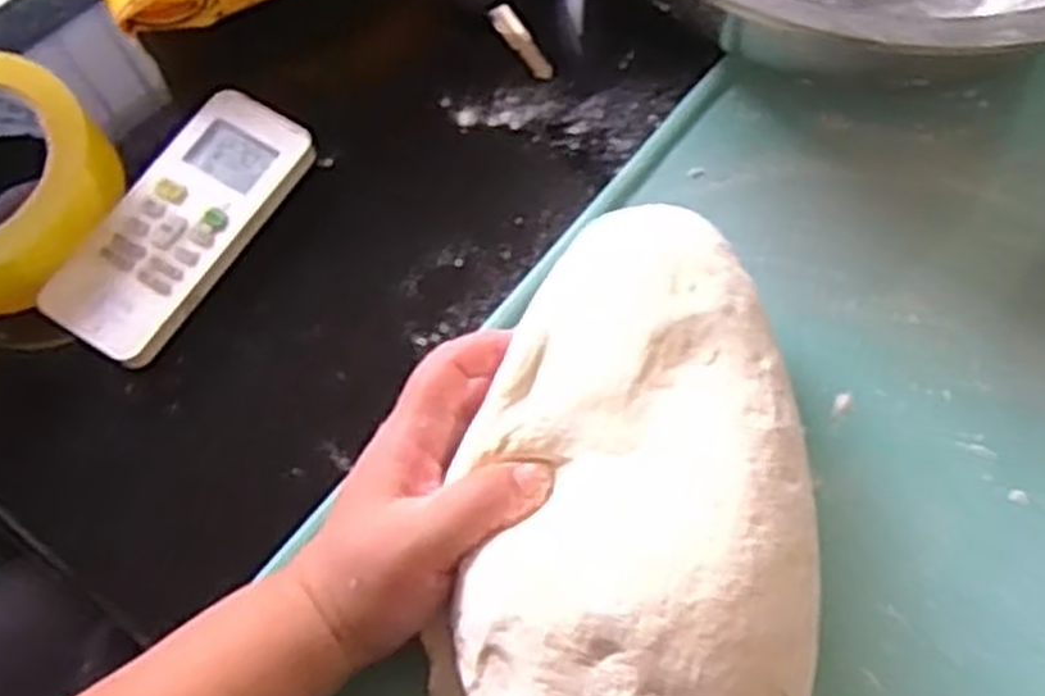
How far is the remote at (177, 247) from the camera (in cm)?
45.3
